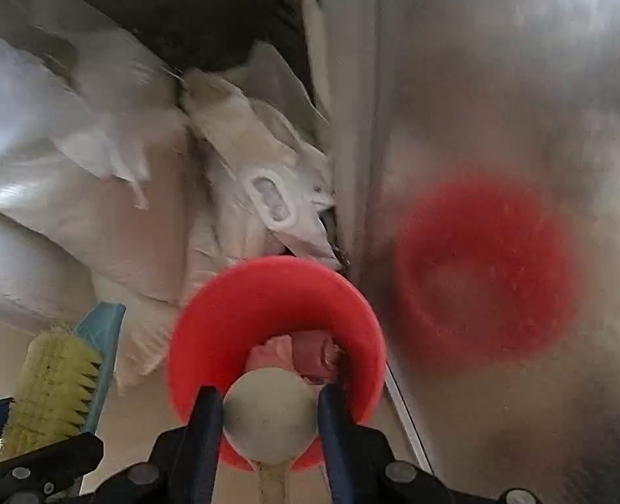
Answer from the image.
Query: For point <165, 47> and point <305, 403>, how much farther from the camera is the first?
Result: 193mm, approximately.
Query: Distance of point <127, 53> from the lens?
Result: Its depth is about 260mm.
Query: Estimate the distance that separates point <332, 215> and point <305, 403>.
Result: Roughly 361mm.
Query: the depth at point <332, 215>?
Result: 467mm or so.
